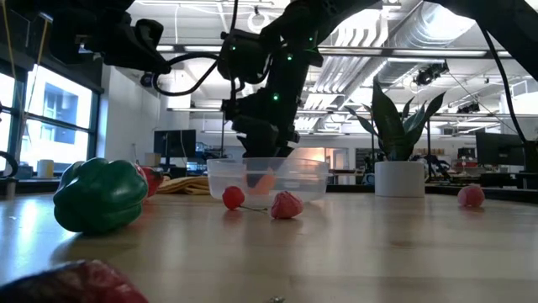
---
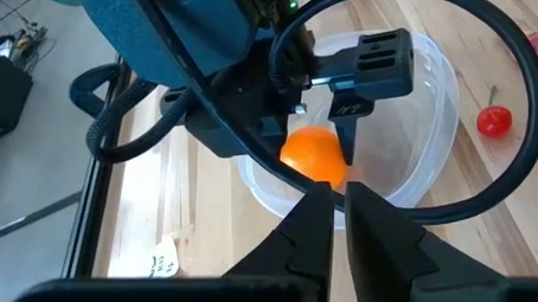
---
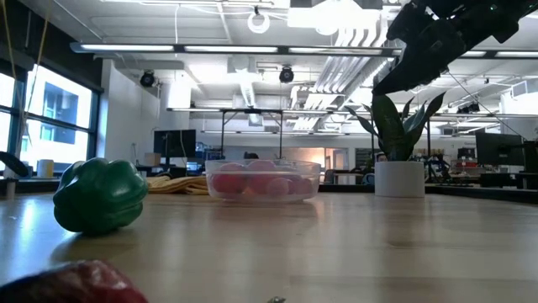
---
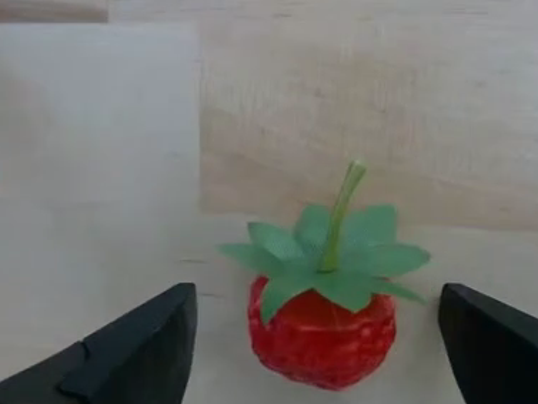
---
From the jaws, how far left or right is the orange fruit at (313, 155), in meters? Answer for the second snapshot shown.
left 0.008m

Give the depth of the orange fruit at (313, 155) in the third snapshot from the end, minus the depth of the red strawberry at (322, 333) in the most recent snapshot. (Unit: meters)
0.177m

